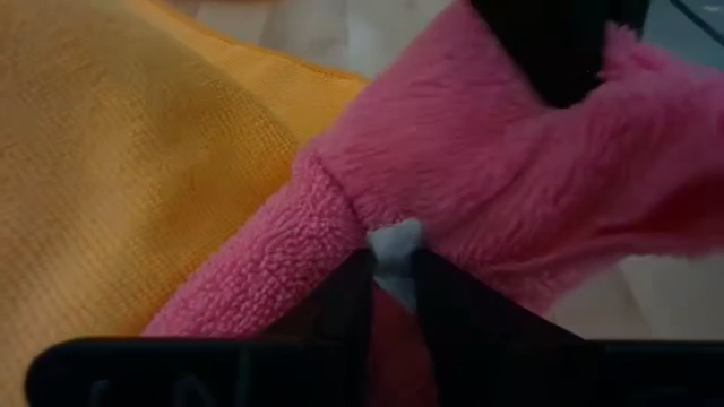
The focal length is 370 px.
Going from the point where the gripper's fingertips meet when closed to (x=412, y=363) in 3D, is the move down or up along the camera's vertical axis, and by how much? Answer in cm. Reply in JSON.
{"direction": "down", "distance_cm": 2.3}

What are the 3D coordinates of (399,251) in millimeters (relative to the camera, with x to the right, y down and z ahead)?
(10, 13, 104)

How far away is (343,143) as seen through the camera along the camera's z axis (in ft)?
0.344

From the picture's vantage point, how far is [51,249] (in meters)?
0.083

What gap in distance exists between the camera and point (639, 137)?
0.079 m

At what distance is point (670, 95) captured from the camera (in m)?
0.075

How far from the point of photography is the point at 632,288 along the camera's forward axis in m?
0.126

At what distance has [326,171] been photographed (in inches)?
4.21

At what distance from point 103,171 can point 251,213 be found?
3.9 cm

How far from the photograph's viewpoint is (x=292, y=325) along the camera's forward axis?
0.204 feet

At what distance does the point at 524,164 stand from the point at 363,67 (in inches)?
5.09

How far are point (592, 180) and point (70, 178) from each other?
0.416 feet

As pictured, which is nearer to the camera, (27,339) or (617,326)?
(27,339)

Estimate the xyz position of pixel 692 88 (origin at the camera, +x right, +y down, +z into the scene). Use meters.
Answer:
(0.068, -0.024, 0.075)

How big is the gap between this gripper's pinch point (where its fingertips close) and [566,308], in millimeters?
59

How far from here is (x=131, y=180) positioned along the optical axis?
0.310ft

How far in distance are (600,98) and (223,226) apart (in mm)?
99

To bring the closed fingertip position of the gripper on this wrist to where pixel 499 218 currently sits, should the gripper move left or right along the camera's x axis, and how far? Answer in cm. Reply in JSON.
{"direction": "right", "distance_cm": 2.5}

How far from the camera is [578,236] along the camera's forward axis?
9.4 centimetres

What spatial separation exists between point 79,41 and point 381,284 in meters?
0.109

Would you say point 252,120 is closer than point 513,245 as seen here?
No

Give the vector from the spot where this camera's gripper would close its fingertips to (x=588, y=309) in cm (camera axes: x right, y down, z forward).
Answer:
(6.4, 1.5, 1.1)

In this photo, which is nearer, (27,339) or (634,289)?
(27,339)

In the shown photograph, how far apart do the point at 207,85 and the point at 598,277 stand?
0.147 metres

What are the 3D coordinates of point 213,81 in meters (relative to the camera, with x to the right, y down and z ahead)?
(-0.049, -0.040, 0.117)
